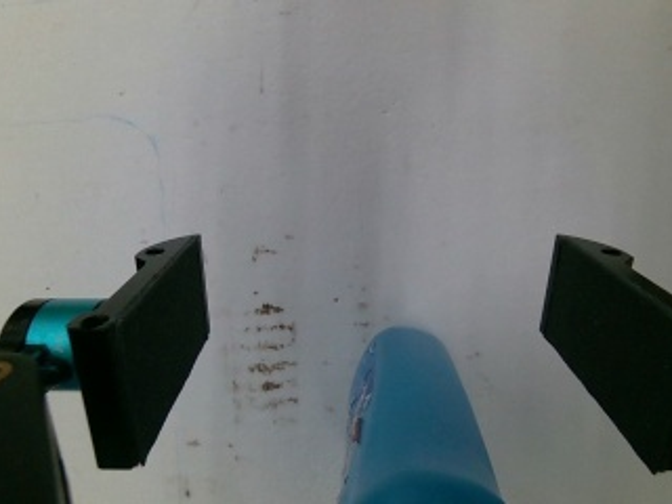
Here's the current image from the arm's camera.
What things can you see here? Black gripper fingers, a blue object, a marked white surface
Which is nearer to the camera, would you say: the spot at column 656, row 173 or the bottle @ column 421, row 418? The bottle @ column 421, row 418
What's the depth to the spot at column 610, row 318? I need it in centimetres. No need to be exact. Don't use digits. Nine centimetres
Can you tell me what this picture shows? A gripper's two open black jaws are seen over a stained white surface, with a smooth, rounded blue object, possibly a bottle, between them at the bottom.
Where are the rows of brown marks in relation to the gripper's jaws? The brown marks are on the white surface, between the two jaws and nearer the left one.
